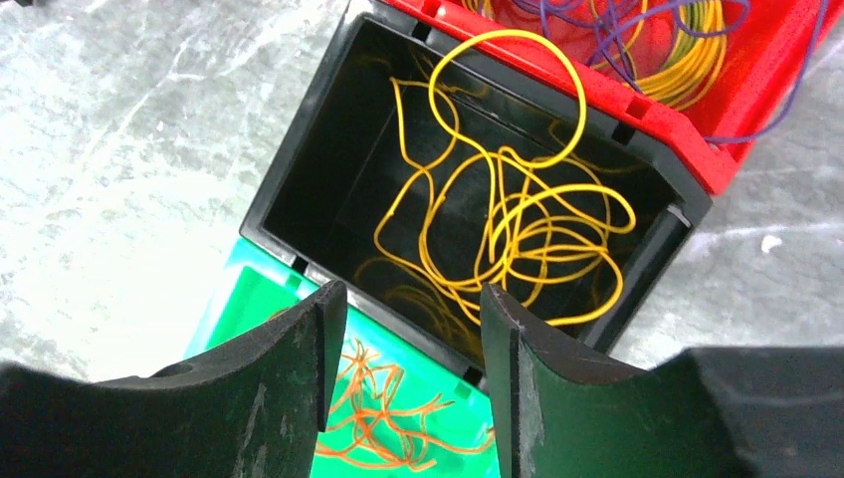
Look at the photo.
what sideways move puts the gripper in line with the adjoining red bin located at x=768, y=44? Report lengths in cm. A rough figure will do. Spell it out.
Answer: Fifteen centimetres to the right.
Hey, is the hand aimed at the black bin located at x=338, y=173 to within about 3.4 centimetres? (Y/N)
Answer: N.
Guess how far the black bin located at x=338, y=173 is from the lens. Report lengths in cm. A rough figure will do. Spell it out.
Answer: Twenty-four centimetres.
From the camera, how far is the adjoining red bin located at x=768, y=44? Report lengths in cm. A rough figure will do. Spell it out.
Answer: Eighteen centimetres.
